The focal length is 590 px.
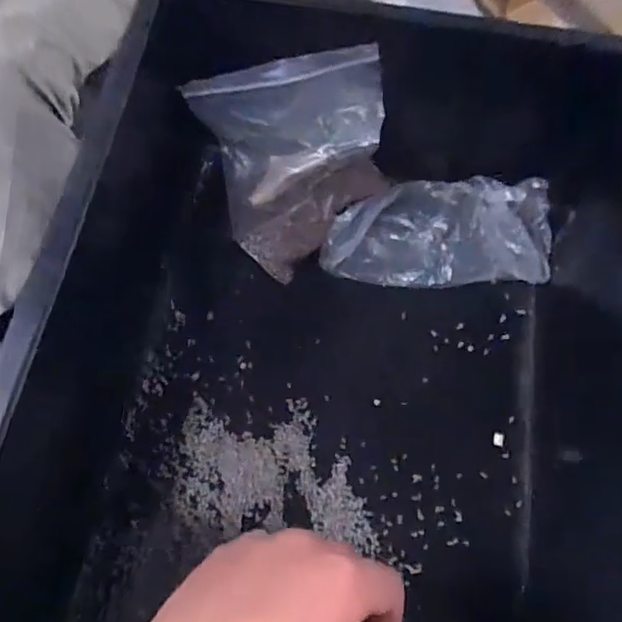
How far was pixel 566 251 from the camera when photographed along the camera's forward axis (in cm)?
47.3

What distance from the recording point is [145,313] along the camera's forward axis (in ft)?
1.57

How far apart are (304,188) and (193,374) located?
0.590 feet

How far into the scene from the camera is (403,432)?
459mm

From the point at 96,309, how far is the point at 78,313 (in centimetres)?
1.4

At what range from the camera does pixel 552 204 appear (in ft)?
1.57

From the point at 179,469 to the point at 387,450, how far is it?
0.16m

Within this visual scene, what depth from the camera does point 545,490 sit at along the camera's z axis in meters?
0.44

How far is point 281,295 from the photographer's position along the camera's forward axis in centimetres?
50.0

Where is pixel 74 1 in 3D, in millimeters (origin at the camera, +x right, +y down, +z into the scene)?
(-219, -287, 550)

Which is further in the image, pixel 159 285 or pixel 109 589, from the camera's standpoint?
pixel 159 285

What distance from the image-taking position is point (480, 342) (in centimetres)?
48.6

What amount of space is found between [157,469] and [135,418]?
0.04 meters

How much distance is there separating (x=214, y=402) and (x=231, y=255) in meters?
0.12

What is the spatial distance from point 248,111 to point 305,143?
5.0 cm

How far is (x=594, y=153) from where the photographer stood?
43.9 centimetres

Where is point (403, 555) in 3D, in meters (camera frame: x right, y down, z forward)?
(0.067, 0.176, 0.427)

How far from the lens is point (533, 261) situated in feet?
1.56

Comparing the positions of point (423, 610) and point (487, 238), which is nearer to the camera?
point (423, 610)

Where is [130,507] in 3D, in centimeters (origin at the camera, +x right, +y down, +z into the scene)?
(-13.3, 14.4, 43.4)

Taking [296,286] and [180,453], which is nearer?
[180,453]
